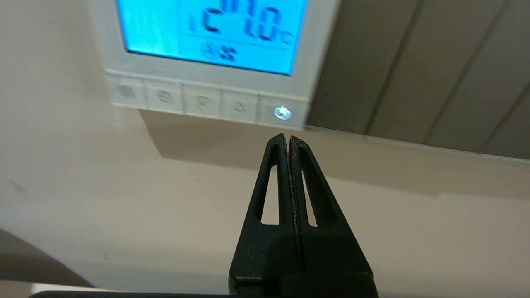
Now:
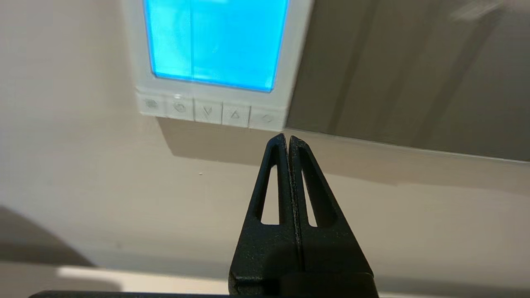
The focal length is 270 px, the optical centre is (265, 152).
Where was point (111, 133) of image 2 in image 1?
[83, 128]
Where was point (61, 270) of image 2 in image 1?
[36, 285]
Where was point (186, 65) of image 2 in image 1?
[171, 37]
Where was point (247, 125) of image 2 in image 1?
[255, 120]
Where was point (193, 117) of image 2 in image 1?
[184, 110]
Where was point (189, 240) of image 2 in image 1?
[185, 252]
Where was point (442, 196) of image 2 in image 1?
[491, 211]
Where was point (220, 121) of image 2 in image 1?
[219, 115]
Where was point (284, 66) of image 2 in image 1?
[309, 39]
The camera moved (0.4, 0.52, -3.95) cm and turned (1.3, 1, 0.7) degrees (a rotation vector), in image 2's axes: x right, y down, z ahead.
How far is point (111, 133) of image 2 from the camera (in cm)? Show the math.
Match in image 1: (83, 128)
Lens distortion: small
Without the rotation = (83, 128) rotated by (-1.3, -1, -0.7) degrees = (76, 136)
Disparity in x = 76 - 111 = -35 px
Pixels from centre = 76 - 265 = -189 px
Depth = (focal length * move right - pixels from centre * move ahead) / disparity = (270 * 0.4 - (-189) * (-3.95)) / (-35) = (108 - 746.55) / (-35) = -638.55 / (-35) = 18.2 cm
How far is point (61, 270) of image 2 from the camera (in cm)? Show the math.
Match in image 1: (36, 285)
Lens distortion: small
Without the rotation = (36, 285) rotated by (-1.3, -1, -0.7) degrees = (27, 298)
Disparity in x = 27 - 61 = -34 px
Pixels from centre = 27 - 265 = -238 px
Depth = (focal length * move right - pixels from centre * move ahead) / disparity = (270 * 0.4 - (-238) * (-3.95)) / (-34) = (108 - 940.1) / (-34) = -832.1 / (-34) = 24.5 cm
